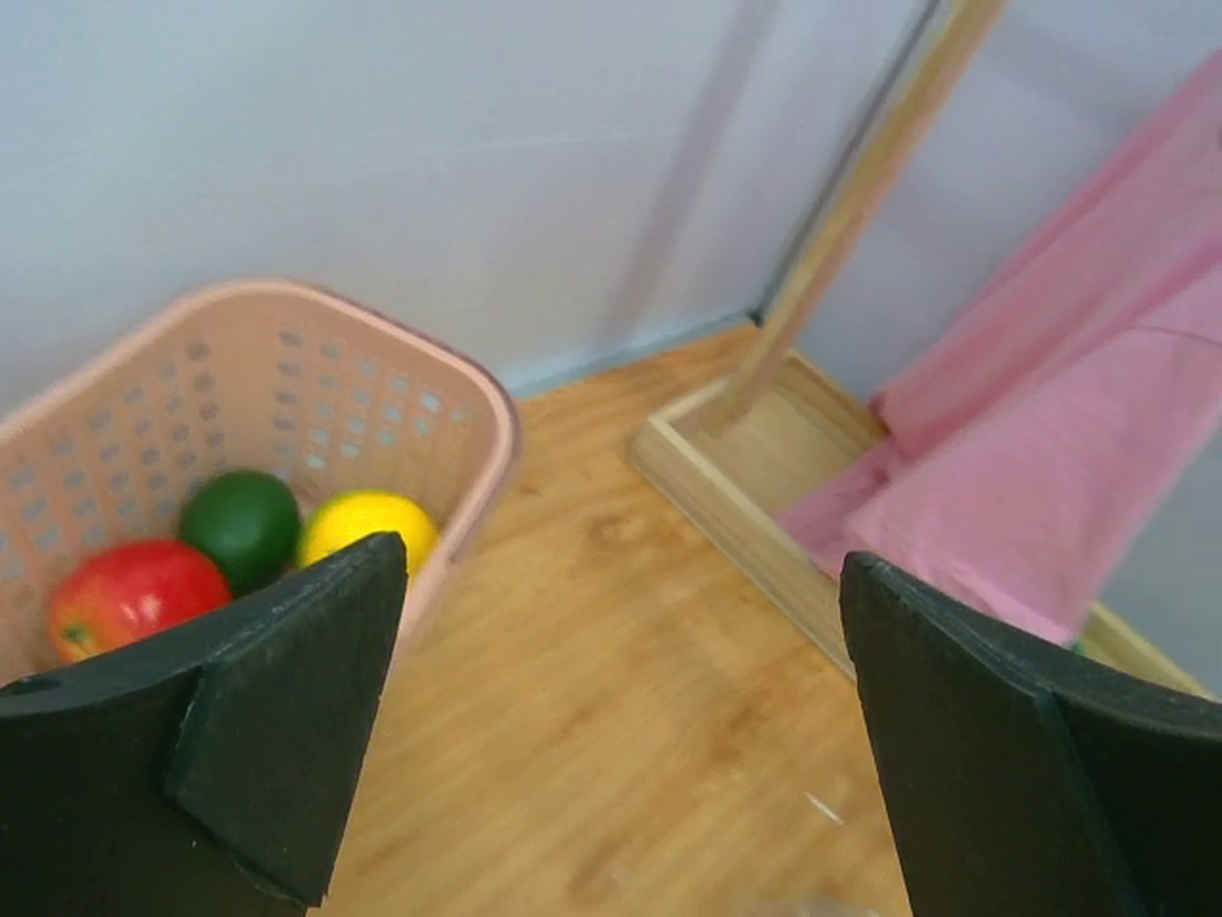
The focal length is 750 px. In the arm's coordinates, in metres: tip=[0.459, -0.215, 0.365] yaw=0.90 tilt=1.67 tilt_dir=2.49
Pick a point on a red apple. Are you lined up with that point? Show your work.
Red apple: at (132, 595)
Where the gripper would land if lowered vertically: below the image
Error right in the image ≈ -0.182 m
Error up in the image ≈ 0.123 m
Image right, in the arm's axes = (cos(yaw), sin(yaw)) = (cos(0.90), sin(0.90)) = (0.622, 0.783)
Image up, in the arm's axes = (-sin(yaw), cos(yaw)) = (-0.783, 0.622)
Move = error right · image right + error up · image up = -0.182 · (0.622, 0.783) + 0.123 · (-0.783, 0.622) = (-0.210, -0.066) m
Target = tip + move = (0.459, -0.215) + (-0.210, -0.066) = (0.249, -0.281) m
Length of the move = √((-0.210)² + (-0.066)²) = 0.220 m
Lined up (within 0.02 m)? 0.220 ≥ 0.02, so no
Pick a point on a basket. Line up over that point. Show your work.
Basket: at (289, 383)
Where the gripper would land if lowered vertically: below the image
Error right in the image ≈ -0.152 m
Error up in the image ≈ 0.267 m
Image right, in the arm's axes = (cos(yaw), sin(yaw)) = (cos(0.90), sin(0.90)) = (0.622, 0.783)
Image up, in the arm's axes = (-sin(yaw), cos(yaw)) = (-0.783, 0.622)
Move = error right · image right + error up · image up = -0.152 · (0.622, 0.783) + 0.267 · (-0.783, 0.622) = (-0.304, 0.047) m
Target = tip + move = (0.459, -0.215) + (-0.304, 0.047) = (0.155, -0.168) m
Length of the move = √((-0.304)² + 0.047²) = 0.308 m
Lined up to begin with (within 0.02 m)? 0.308 ≥ 0.02, so no
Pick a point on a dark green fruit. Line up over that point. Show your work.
Dark green fruit: at (241, 522)
Where the gripper would land if lowered vertically: below the image
Error right in the image ≈ -0.155 m
Error up in the image ≈ 0.192 m
Image right, in the arm's axes = (cos(yaw), sin(yaw)) = (cos(0.90), sin(0.90)) = (0.622, 0.783)
Image up, in the arm's axes = (-sin(yaw), cos(yaw)) = (-0.783, 0.622)
Move = error right · image right + error up · image up = -0.155 · (0.622, 0.783) + 0.192 · (-0.783, 0.622) = (-0.247, -0.002) m
Target = tip + move = (0.459, -0.215) + (-0.247, -0.002) = (0.212, -0.217) m
Length of the move = √((-0.247)² + (-0.002)²) = 0.247 m
Lined up to begin with (within 0.02 m)? 0.247 ≥ 0.02, so no
